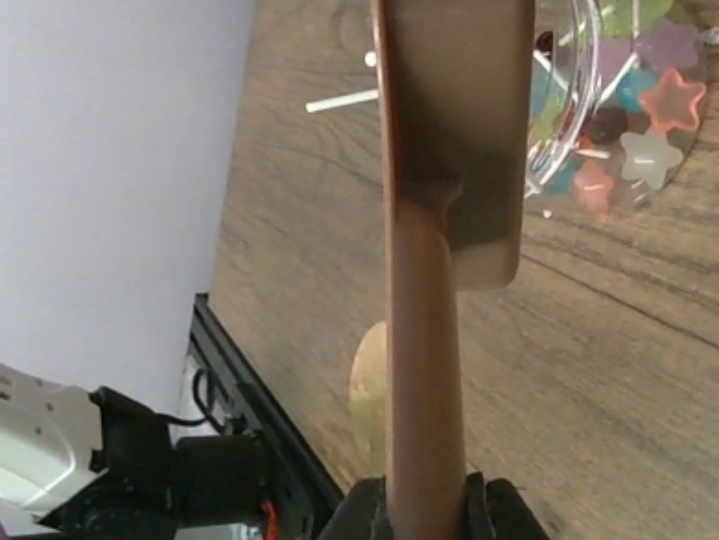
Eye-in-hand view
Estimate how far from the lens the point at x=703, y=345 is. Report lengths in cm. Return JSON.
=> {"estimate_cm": 21.4}
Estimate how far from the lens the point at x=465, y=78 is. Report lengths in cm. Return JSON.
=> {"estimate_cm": 10.6}
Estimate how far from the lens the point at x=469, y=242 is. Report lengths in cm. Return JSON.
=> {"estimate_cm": 13.1}
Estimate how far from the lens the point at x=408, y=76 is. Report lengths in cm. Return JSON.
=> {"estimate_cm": 10.5}
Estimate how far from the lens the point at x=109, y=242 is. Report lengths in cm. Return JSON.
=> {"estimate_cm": 74.5}
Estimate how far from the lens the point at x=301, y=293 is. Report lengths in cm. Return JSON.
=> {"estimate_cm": 52.2}
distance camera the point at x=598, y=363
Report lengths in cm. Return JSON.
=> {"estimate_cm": 25.4}
